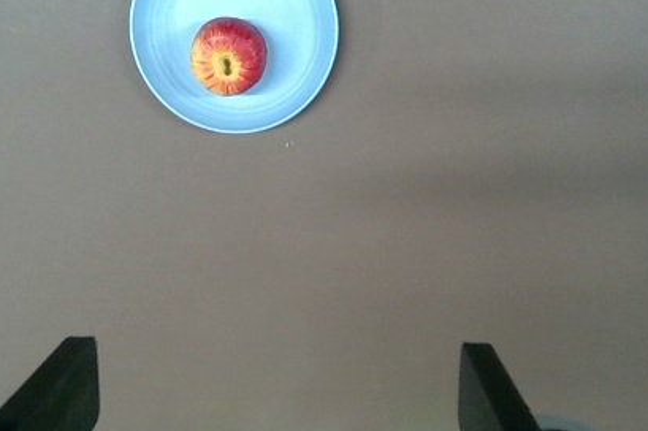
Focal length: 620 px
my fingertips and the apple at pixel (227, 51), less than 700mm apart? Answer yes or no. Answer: yes
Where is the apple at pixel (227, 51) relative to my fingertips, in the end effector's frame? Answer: left: 72mm, up: 112mm, forward: 394mm
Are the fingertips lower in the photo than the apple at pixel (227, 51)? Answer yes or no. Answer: yes
